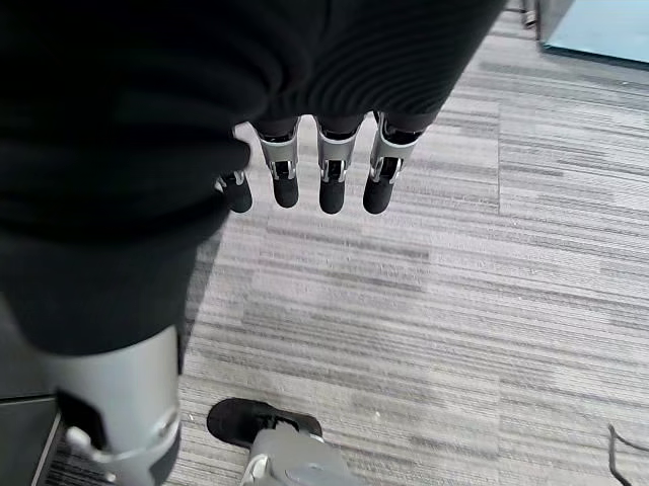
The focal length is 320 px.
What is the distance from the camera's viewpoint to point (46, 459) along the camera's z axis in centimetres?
33.1

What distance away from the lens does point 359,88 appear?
7.4cm

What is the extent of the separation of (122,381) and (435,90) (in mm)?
102

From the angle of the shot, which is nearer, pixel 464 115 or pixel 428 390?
pixel 428 390

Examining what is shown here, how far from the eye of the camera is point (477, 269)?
1.968 ft

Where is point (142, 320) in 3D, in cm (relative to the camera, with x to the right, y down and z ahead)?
(-3.6, 1.4, 7.0)

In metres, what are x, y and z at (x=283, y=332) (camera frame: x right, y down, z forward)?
(-0.047, 0.137, 0.585)

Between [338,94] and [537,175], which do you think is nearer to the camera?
[338,94]

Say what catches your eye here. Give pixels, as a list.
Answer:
- floor [488,304]

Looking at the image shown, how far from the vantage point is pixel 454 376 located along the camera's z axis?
1.772 ft

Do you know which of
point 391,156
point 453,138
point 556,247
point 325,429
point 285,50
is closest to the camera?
point 285,50

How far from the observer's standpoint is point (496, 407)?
0.521 m

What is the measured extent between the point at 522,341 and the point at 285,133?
1.962 feet

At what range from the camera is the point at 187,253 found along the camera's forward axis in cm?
7.1

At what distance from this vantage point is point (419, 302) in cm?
58.6

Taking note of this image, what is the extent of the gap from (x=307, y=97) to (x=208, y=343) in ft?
1.897

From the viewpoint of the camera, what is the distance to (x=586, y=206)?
630 millimetres

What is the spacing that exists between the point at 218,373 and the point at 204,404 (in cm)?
5.5
